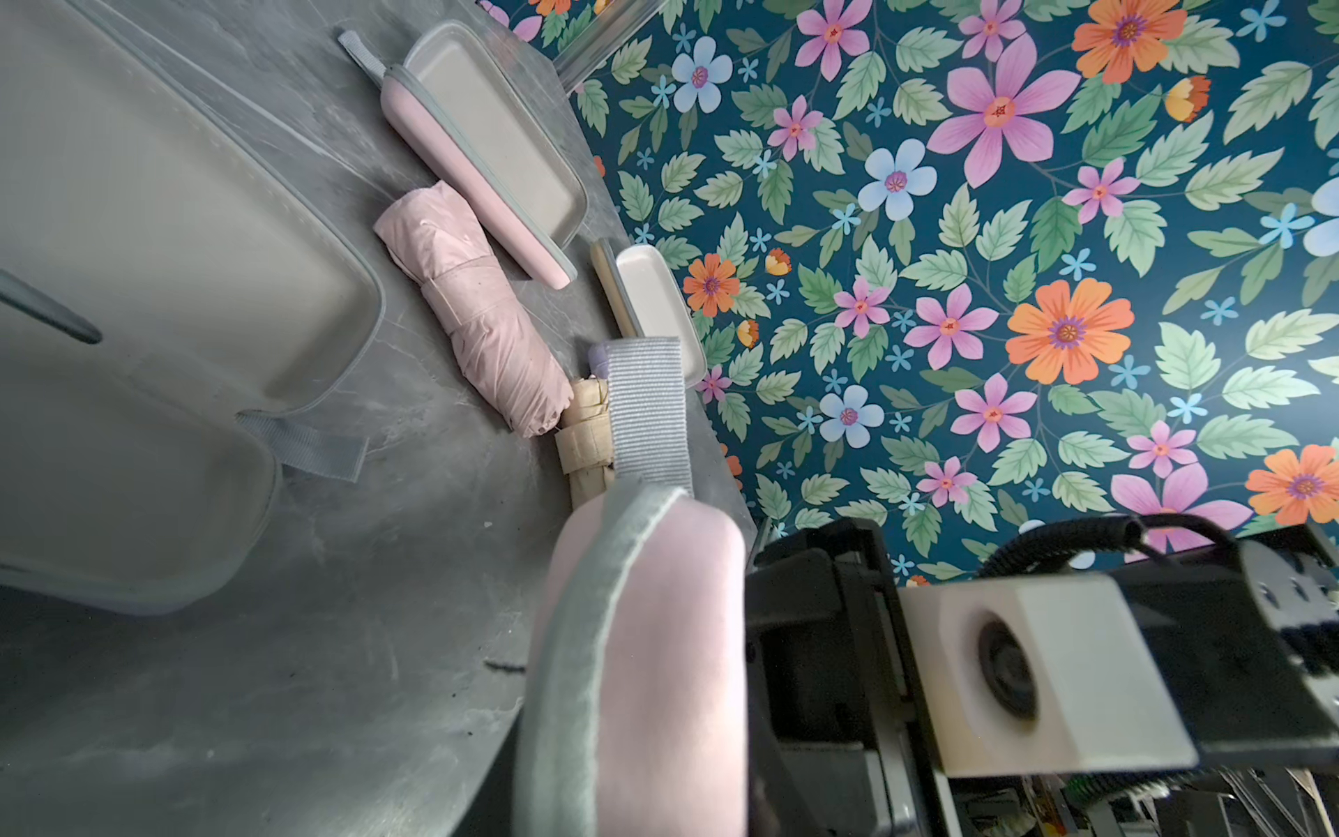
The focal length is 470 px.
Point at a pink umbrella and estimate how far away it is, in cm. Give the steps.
Position in the image: (429, 231)
Edge pixels: (446, 331), (512, 290)
Span in pixels = sqrt((512 - 446)^2 + (331 - 290)^2) = 78 px
Actual span ≈ 5.0 cm
Distance = focal length * actual span / span in pixels = 470 * 5.0 / 78 = 30.1 cm
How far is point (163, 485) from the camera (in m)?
0.173
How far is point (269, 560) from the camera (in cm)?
19.4
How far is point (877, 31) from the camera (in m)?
0.578
